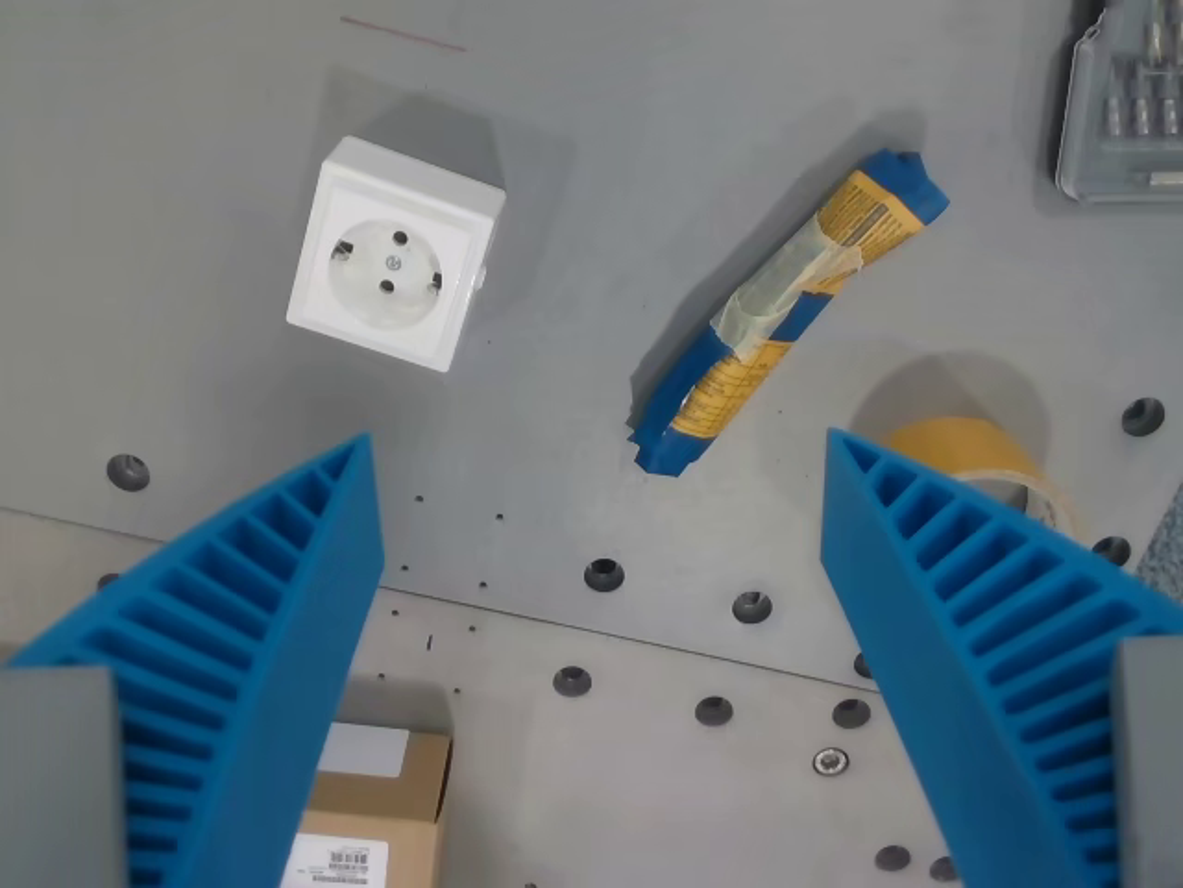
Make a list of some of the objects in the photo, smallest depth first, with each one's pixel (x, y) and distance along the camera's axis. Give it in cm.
- blue and yellow packet: [890, 198]; 40.2 cm
- white power socket: [396, 246]; 41.0 cm
- gray screwdriver bit case: [1121, 137]; 41.0 cm
- yellow tape roll: [976, 452]; 44.6 cm
- cardboard box: [374, 816]; 48.7 cm

